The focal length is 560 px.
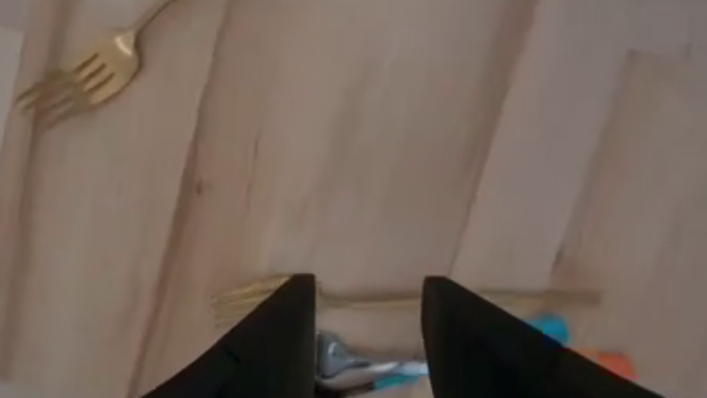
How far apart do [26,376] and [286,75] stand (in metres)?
0.204

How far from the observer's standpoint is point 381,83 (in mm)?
267

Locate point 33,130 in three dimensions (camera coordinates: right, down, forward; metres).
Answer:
(-0.158, -0.034, 0.267)

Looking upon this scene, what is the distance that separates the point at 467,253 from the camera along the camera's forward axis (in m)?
0.275

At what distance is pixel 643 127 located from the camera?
27.0 cm

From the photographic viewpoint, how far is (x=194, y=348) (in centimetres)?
27.9

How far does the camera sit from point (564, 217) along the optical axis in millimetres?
274

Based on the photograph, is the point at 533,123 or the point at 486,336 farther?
the point at 533,123

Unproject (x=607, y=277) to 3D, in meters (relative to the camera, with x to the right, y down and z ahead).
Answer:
(0.123, 0.038, 0.277)

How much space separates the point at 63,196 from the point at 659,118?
291 millimetres

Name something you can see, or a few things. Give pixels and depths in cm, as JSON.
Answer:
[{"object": "blue-handled utensil", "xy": [365, 365], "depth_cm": 27.4}, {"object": "gold fork", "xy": [408, 298], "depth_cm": 27.7}]

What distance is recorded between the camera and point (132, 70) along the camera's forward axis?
262 mm

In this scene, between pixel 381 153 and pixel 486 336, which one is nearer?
pixel 486 336

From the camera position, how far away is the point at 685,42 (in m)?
0.267

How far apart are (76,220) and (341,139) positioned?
0.453 ft

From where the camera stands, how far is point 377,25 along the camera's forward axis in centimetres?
26.5

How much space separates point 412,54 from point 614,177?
113 mm
